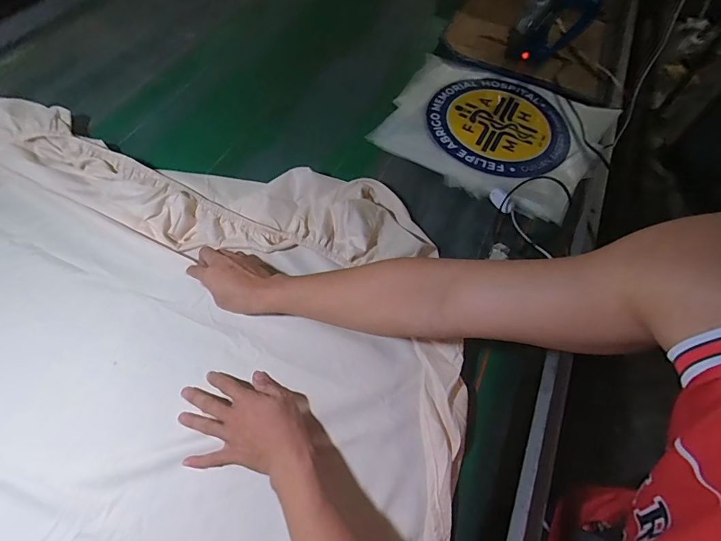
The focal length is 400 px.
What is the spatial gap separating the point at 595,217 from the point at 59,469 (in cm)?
93.0

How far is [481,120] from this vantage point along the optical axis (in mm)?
847

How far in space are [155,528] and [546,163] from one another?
2.817 feet

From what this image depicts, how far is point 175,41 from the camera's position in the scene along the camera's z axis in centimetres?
86.3

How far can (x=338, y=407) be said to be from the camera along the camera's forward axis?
0.530m

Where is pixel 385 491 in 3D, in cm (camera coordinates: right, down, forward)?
(3.0, 26.6, 48.6)

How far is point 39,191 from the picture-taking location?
2.167 ft

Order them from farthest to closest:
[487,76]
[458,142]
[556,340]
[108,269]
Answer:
[487,76], [458,142], [108,269], [556,340]

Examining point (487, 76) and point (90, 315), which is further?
point (487, 76)

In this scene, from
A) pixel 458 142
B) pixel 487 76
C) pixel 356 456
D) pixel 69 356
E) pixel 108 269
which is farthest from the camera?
pixel 487 76

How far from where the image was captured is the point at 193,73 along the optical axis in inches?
32.80

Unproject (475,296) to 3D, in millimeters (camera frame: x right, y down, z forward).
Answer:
(105, 23, 370)

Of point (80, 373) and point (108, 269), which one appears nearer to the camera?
point (80, 373)

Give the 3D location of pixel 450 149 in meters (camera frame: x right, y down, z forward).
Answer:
(0.176, -0.237, 0.794)

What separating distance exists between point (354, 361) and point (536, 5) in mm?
915

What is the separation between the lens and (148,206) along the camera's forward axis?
60.8 cm

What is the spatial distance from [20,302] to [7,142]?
0.277m

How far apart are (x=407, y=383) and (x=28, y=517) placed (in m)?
0.463

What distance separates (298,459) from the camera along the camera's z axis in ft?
1.456

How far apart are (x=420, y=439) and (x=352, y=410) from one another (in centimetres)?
9.4

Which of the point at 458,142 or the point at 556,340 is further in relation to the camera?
the point at 458,142

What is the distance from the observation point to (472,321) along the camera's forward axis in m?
0.378

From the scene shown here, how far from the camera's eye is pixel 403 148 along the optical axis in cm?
79.5
